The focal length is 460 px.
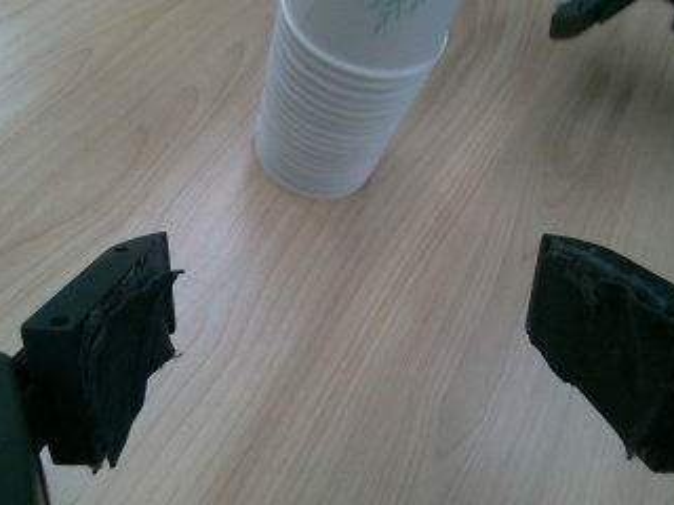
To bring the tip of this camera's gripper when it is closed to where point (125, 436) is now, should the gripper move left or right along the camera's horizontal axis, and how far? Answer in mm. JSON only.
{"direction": "left", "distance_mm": 38}

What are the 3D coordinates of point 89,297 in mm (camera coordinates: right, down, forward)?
(-39, 7, 68)

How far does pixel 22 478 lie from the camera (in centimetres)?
4.5

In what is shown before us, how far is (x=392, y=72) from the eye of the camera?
0.180 metres

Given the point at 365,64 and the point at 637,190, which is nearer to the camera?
the point at 365,64

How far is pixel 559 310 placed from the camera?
9.4 cm

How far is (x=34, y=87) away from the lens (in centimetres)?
24.2

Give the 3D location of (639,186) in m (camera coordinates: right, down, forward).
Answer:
(0.213, -0.047, 0.337)

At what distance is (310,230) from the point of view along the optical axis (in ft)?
0.823

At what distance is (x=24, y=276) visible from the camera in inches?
7.88

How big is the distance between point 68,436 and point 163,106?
0.232 m

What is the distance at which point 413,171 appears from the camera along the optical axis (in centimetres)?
28.7

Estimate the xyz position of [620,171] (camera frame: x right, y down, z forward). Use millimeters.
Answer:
(201, -58, 338)

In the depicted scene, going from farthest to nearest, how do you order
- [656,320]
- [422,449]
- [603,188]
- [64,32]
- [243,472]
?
[603,188], [64,32], [422,449], [243,472], [656,320]

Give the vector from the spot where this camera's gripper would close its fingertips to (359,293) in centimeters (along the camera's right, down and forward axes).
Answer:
(0.9, 1.5, 13.0)

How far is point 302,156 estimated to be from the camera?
0.229 meters

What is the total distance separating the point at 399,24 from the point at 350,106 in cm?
4.0

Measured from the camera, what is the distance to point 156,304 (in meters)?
0.084

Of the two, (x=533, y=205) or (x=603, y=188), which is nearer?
(x=533, y=205)

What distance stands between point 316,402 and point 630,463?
0.168 meters

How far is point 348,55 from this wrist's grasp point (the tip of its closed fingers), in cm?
10.0

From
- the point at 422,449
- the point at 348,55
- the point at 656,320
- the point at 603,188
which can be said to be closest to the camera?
the point at 656,320

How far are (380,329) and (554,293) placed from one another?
14.8 cm

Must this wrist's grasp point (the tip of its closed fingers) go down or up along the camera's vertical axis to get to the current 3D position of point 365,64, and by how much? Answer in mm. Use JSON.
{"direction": "up", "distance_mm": 78}

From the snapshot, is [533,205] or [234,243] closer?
[234,243]

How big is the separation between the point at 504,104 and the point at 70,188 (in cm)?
29.0

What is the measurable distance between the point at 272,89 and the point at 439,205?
124 millimetres
